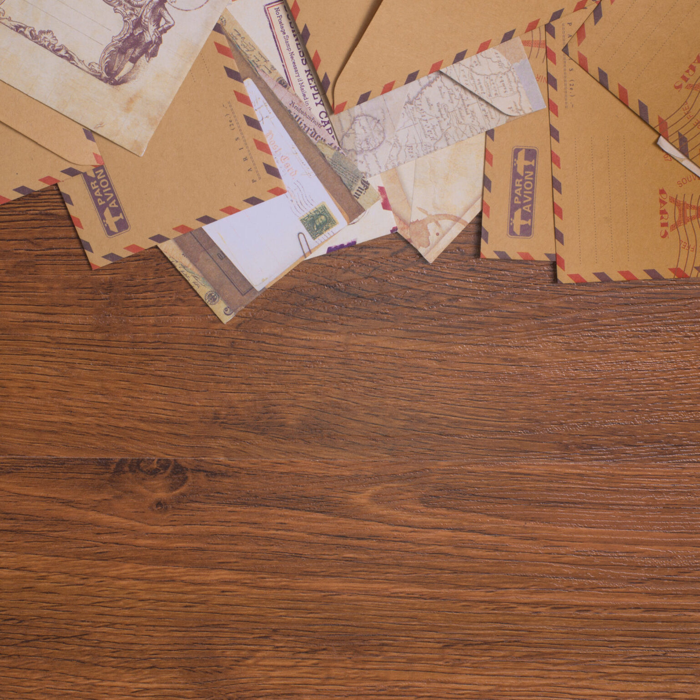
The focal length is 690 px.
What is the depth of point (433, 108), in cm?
36.4
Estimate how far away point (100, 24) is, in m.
0.351
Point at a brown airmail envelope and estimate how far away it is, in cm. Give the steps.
Location: (177, 168)
Edges: (84, 248), (250, 103)
Span in the image = sqrt((250 - 84)^2 + (248 - 103)^2) = 220 px
Physical span: about 11.6 cm
Distance from the camera = focal length * physical span / span in the image = 690 * 11.6 / 220 = 36.4 cm
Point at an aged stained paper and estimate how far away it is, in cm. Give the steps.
Location: (438, 110)
Edges: (344, 148), (531, 72)
Span in the image = sqrt((531 - 344)^2 + (148 - 72)^2) = 202 px
Physical span: about 10.7 cm
Distance from the camera = focal length * physical span / span in the image = 690 * 10.7 / 202 = 36.5 cm
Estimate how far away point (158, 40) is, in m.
0.352
